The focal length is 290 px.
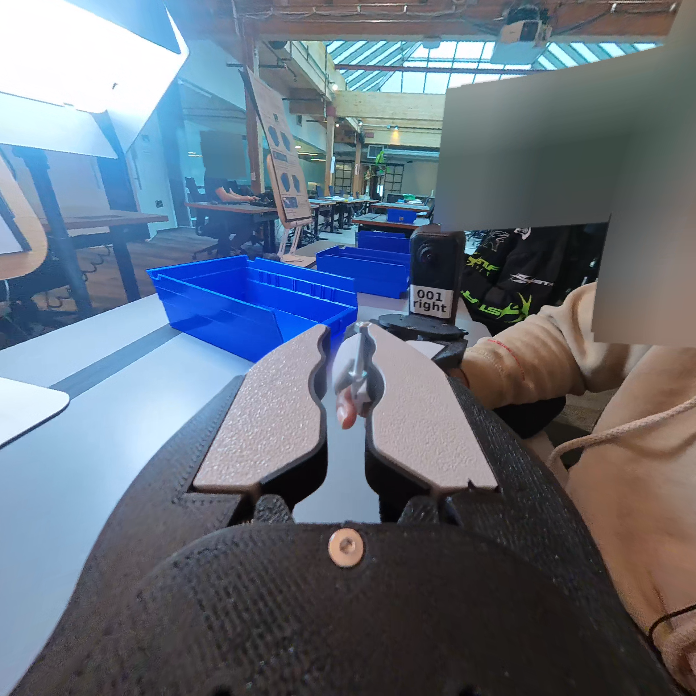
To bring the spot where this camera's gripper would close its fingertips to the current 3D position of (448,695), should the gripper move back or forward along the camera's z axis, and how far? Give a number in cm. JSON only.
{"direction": "back", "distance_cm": 10.8}

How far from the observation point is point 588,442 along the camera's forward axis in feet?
0.840

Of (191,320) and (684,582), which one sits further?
(191,320)

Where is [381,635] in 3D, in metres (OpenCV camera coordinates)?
(0.005, 0.040, 0.041)

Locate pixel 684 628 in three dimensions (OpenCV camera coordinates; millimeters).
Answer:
(198, 165, 172)

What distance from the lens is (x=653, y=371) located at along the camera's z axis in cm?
24.4

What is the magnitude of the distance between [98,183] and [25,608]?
5420 millimetres

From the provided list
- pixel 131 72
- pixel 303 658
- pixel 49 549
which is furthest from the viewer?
pixel 131 72

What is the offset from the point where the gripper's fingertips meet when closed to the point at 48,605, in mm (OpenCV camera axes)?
(-185, 168, 37)

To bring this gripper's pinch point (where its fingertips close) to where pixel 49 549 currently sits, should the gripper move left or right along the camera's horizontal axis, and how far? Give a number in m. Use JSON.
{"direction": "left", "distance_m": 0.212}

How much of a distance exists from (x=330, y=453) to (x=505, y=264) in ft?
2.906

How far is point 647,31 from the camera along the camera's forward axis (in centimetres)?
328.1

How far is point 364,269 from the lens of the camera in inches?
33.93

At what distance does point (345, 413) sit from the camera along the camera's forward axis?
0.654 feet

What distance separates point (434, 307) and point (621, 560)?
0.231 m

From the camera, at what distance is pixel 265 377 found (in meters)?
0.094

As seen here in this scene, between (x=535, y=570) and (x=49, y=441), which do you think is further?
(x=49, y=441)

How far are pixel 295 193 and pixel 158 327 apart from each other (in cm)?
83.5

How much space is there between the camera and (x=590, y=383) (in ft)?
1.181

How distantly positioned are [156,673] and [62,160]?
529.0 centimetres

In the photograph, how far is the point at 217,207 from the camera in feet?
9.533

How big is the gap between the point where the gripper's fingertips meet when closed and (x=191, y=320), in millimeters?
426

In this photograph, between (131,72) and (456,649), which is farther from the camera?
(131,72)

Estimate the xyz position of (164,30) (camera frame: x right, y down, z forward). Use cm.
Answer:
(-23.3, -40.4, 37.1)

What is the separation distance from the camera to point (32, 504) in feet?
0.772

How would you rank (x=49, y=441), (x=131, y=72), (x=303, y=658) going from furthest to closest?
(x=131, y=72)
(x=49, y=441)
(x=303, y=658)

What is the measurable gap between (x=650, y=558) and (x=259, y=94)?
130.9 centimetres
